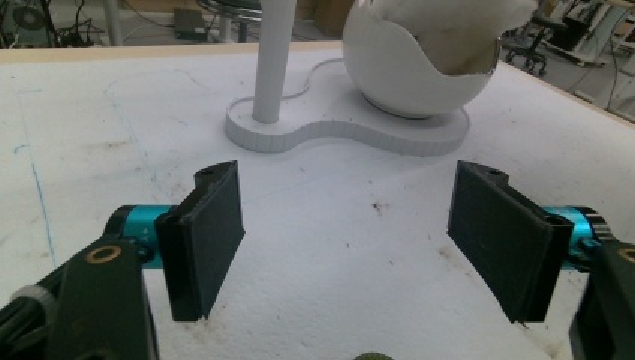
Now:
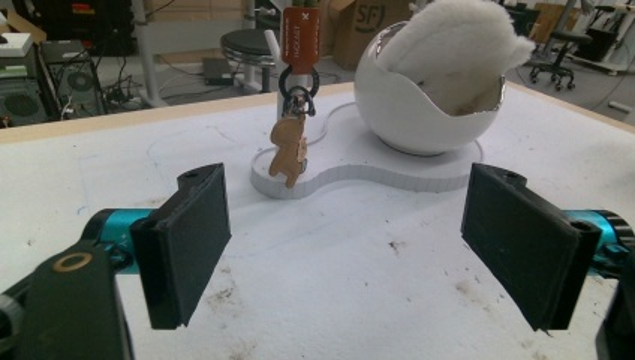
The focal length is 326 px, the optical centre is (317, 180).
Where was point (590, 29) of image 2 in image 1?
[566, 17]
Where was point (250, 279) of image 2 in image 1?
hidden
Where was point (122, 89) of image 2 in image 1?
[80, 33]
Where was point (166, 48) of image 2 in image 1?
out of view
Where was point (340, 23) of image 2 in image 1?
out of view
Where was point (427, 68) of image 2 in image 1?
[425, 19]
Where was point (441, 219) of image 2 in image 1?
[425, 184]
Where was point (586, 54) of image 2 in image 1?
[558, 43]
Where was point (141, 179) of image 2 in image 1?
[97, 120]
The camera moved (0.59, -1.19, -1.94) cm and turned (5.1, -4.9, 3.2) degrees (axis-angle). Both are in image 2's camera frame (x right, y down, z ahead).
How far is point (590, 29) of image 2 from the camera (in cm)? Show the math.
Match in image 1: (566, 17)
Lens distortion: small
Without the rotation = (566, 17) rotated by (-5.1, 4.9, -3.2) degrees = (592, 27)
Parallax in x = 592 − 590 = 2 px, too small to triangulate
Estimated depth ≈ 349.1 cm
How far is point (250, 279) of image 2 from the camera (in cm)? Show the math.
Match in image 1: hidden, so can't triangulate
Estimated depth ≈ 19.5 cm
